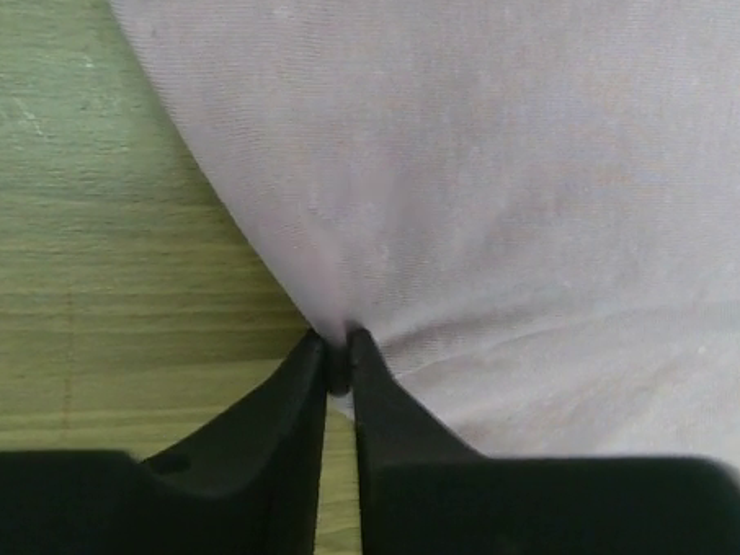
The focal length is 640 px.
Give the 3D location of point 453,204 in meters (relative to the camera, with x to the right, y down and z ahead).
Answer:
(0.018, -0.016, 0.138)

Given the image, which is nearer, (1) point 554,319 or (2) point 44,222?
(2) point 44,222

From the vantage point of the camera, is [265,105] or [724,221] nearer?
[265,105]

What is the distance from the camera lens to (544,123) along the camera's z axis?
0.431 ft

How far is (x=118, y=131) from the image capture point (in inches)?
4.65

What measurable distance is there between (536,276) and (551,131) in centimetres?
3.4

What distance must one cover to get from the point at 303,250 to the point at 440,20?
2.13 inches

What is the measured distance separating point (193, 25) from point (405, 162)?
49 millimetres

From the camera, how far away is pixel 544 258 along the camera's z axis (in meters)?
0.147

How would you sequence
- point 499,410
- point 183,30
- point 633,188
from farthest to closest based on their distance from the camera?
point 499,410 > point 633,188 > point 183,30

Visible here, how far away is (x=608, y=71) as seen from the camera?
0.127 m

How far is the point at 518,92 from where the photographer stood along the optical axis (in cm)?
12.7

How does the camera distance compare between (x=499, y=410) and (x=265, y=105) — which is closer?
(x=265, y=105)

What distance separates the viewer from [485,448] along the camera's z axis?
0.583 ft

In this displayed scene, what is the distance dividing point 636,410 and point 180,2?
0.508 ft

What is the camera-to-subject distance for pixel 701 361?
174mm

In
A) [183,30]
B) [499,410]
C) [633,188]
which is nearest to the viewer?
[183,30]

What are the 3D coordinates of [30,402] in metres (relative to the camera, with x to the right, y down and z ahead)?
(-0.080, 0.029, 0.149)

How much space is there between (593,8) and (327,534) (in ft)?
0.365

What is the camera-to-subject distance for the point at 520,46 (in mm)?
122

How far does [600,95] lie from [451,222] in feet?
0.131

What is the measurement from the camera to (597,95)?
0.130 meters

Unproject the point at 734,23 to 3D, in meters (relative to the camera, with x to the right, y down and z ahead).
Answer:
(0.073, -0.051, 0.126)
